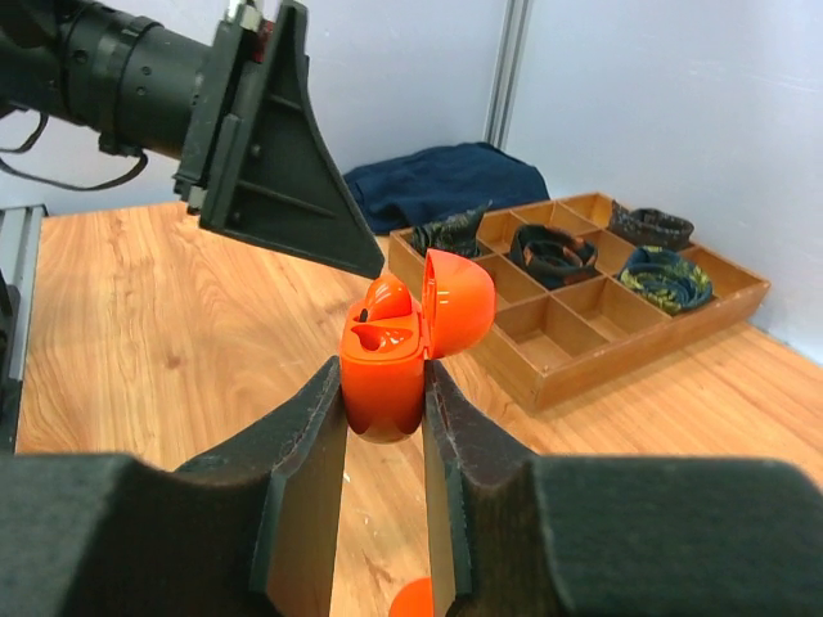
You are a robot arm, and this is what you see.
lateral offset of the orange disc at 416,598 from the gripper fingers? No need to be exact.
Right 1 centimetre
you're the gripper. is the orange charging case at 404,333 less than 6 centimetres from your fingertips?
Yes
Tell me how far into the scene the orange disc at 416,598 sits, measured from the camera. No need to be exact.
28 centimetres
Measure the sideways offset of the wooden compartment tray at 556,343 from the jaws. No need to be exact.
Right 16 centimetres
